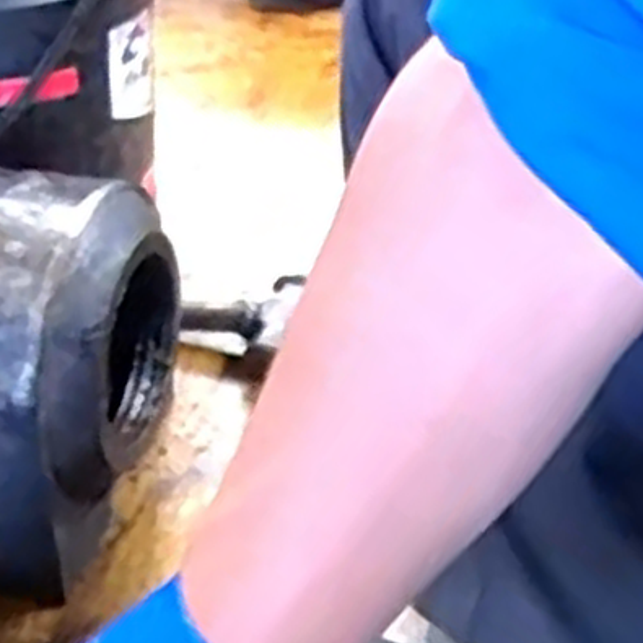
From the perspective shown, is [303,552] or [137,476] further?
[137,476]

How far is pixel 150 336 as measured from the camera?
86.0 cm

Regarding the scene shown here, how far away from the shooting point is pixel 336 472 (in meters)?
0.340

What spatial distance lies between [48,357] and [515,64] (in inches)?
18.32

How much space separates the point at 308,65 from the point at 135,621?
4.270 ft

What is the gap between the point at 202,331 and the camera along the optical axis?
1.011m

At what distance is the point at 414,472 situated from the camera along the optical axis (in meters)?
0.339

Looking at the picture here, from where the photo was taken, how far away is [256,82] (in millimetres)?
1564

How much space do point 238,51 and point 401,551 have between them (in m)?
1.409

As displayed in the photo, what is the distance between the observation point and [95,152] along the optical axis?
1.019m

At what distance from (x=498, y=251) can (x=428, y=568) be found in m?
0.104

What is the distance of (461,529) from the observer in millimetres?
355

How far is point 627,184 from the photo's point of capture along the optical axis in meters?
0.290

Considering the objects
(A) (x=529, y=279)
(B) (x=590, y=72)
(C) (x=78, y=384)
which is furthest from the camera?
(C) (x=78, y=384)

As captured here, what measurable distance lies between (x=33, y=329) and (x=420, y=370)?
0.409 m

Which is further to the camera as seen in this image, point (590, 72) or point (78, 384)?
point (78, 384)

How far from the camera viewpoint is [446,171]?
31.4 centimetres

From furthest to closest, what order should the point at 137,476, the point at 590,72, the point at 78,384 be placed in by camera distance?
1. the point at 137,476
2. the point at 78,384
3. the point at 590,72

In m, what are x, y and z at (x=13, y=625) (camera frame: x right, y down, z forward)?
(-0.206, 0.203, 0.778)

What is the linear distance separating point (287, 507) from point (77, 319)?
1.265ft

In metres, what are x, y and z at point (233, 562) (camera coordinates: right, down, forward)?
(-0.027, 0.073, 0.357)

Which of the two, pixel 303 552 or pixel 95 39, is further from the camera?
pixel 95 39

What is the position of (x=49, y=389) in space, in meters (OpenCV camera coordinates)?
(-0.165, 0.041, 0.695)
